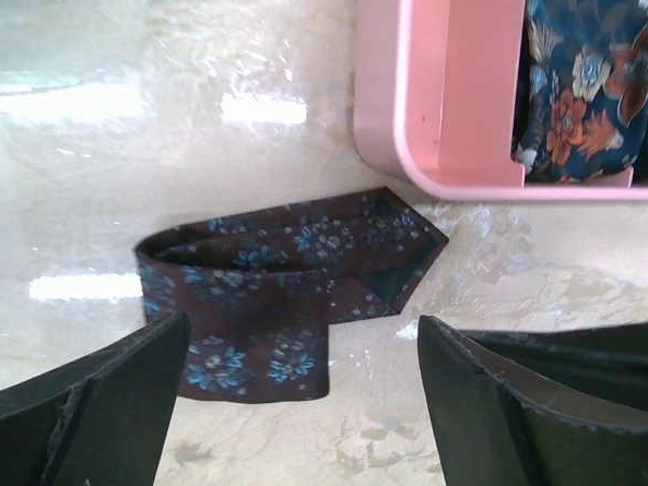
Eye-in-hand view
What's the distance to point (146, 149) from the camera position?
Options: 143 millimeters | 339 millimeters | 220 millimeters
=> 220 millimeters
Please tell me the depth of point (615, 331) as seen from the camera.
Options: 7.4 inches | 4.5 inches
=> 4.5 inches
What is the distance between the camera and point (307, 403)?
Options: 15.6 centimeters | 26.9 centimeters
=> 26.9 centimeters
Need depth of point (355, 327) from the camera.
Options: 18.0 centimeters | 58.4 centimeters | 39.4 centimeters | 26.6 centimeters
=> 26.6 centimeters
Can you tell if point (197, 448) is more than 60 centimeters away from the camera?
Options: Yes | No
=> No
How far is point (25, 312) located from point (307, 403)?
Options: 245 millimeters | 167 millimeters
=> 167 millimeters
